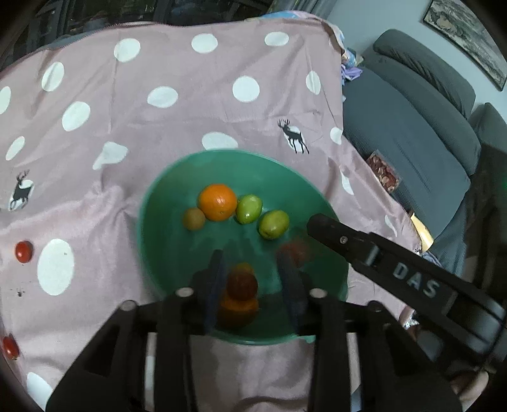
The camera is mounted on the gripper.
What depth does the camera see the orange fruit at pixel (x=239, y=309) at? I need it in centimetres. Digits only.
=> 15.8
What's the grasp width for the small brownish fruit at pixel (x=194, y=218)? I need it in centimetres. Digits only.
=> 2.7
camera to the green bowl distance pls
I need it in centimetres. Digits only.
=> 19.5
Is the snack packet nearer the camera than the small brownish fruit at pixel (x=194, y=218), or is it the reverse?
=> small brownish fruit
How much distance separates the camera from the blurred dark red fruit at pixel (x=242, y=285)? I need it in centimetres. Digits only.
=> 16.7
